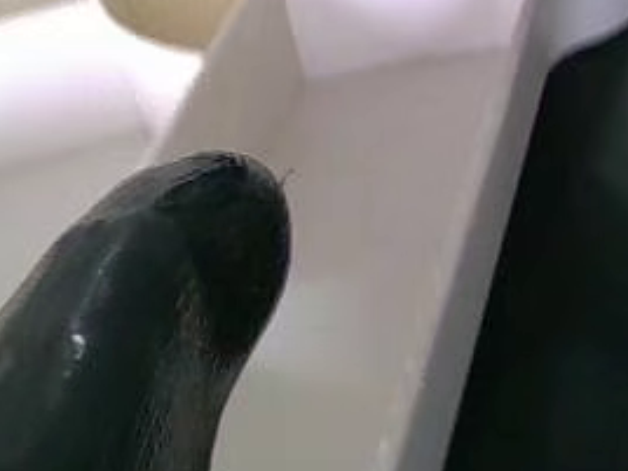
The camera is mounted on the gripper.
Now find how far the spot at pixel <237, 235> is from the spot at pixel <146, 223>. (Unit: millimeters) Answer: 12 millimeters
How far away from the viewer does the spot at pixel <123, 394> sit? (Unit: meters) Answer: 0.066 meters
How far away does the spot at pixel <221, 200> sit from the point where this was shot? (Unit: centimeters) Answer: 8.9 centimeters
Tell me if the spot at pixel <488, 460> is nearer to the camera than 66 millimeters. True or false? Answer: false
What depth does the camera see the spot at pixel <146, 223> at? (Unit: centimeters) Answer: 7.9 centimeters
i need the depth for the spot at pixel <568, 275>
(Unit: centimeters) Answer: 17.5 centimeters
